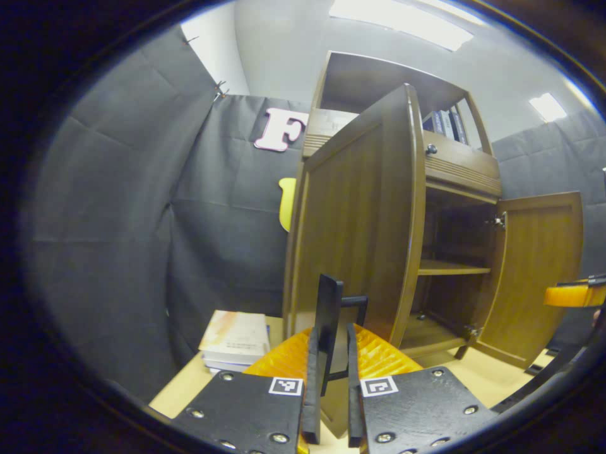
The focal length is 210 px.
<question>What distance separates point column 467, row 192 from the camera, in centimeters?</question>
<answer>41.8 cm</answer>
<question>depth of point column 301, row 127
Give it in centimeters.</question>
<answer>110.7 cm</answer>
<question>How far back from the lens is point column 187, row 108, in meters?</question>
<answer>0.793 m</answer>
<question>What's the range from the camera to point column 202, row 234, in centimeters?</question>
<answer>91.1 cm</answer>
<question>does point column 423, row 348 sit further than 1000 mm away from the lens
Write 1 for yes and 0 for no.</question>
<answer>0</answer>
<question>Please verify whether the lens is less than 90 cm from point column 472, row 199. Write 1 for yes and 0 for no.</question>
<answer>1</answer>
